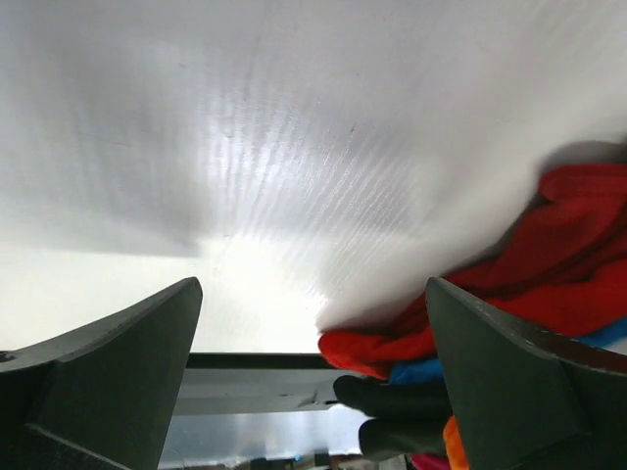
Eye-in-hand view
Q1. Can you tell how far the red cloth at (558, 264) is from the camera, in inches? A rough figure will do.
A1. 6 in

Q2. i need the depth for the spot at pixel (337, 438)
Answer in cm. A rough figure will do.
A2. 62 cm

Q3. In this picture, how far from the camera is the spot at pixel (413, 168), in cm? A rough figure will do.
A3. 13 cm

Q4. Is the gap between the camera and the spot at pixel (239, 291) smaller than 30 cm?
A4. yep

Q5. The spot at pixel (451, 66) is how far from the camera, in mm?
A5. 100 mm

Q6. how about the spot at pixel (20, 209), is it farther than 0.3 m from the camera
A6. nope

